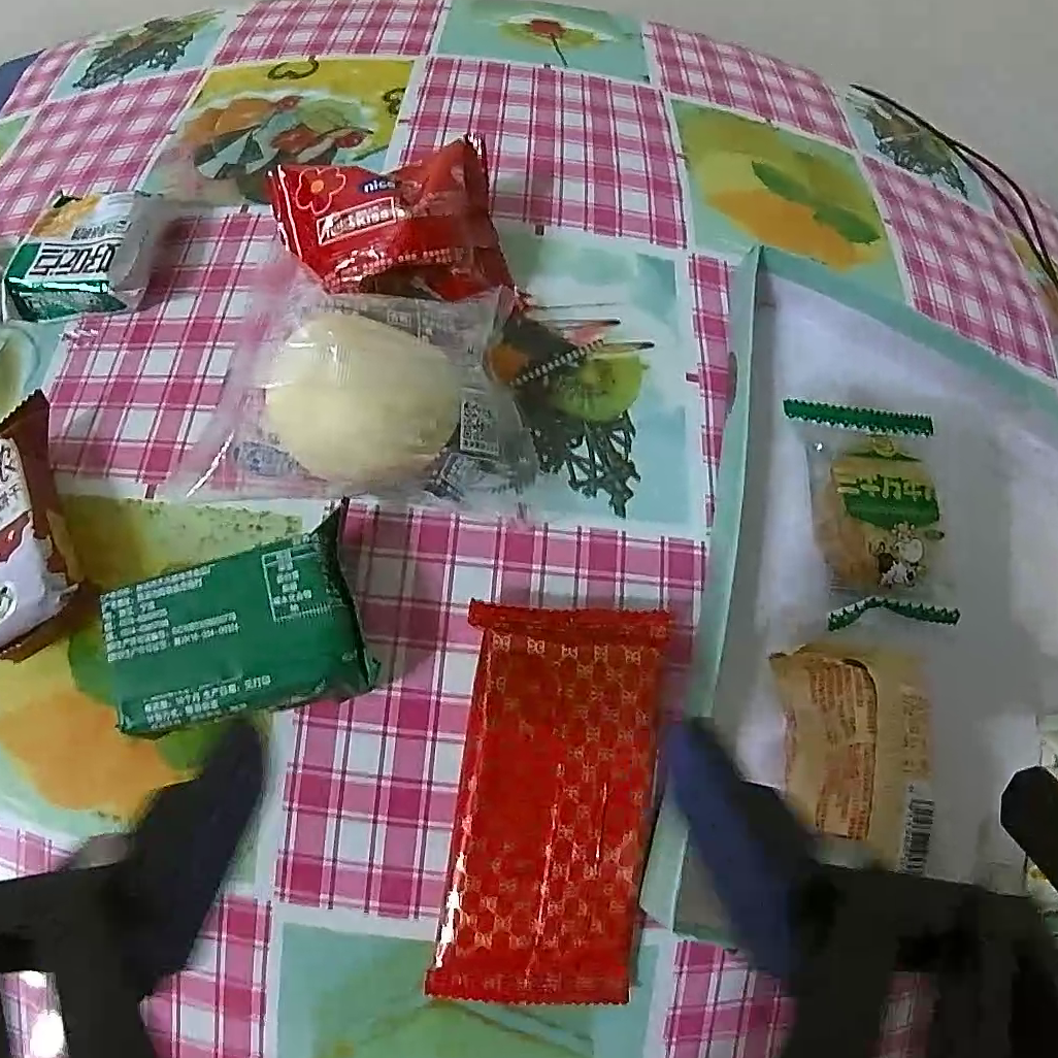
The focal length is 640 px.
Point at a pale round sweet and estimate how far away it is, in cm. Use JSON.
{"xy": [361, 397], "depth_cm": 16.0}
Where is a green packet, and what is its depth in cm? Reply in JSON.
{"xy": [258, 630], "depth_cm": 16.0}
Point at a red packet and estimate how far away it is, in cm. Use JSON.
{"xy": [550, 834], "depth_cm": 16.2}
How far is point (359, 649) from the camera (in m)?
0.164
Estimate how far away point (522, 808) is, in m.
0.164
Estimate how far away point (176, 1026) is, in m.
0.145
